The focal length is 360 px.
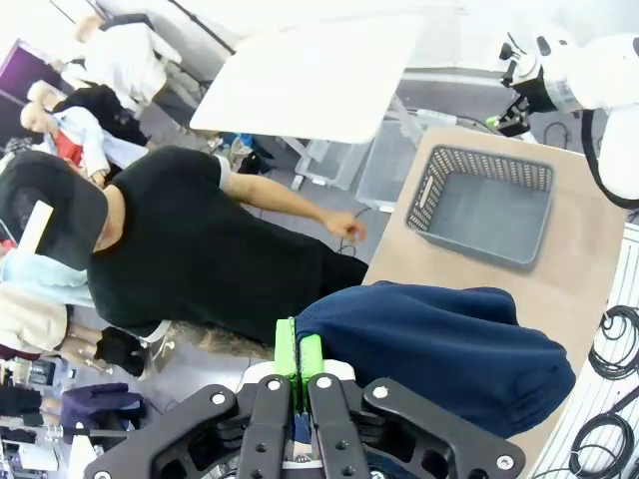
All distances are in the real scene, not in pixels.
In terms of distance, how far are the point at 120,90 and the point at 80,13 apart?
999 millimetres

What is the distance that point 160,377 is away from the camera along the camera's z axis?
2683 mm

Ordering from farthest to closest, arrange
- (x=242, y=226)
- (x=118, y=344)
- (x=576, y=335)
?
(x=118, y=344), (x=242, y=226), (x=576, y=335)

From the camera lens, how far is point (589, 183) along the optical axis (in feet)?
2.225

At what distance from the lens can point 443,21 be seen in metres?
1.643

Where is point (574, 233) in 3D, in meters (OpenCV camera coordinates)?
(0.575, -0.019, 0.675)

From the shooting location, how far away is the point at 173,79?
9.214 feet

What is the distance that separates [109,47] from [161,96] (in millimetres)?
759

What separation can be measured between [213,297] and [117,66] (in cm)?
259.7

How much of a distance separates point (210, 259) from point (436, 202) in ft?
1.885

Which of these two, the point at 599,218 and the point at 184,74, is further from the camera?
the point at 184,74

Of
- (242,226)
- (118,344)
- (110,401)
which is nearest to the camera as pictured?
(242,226)

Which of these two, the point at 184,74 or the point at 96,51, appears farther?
the point at 184,74

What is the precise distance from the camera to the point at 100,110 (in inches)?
78.76

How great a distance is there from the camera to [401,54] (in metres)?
1.140

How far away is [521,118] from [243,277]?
690 mm

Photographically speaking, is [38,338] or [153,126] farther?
[153,126]

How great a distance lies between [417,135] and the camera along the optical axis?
4.954 ft

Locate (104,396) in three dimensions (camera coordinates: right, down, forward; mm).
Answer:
(-1745, 1258, 2379)

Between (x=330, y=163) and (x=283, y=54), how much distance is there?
862 mm

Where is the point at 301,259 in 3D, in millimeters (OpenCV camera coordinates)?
(-52, 51, 1008)

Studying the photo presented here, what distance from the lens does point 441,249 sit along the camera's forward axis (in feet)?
2.801

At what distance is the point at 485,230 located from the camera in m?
0.806
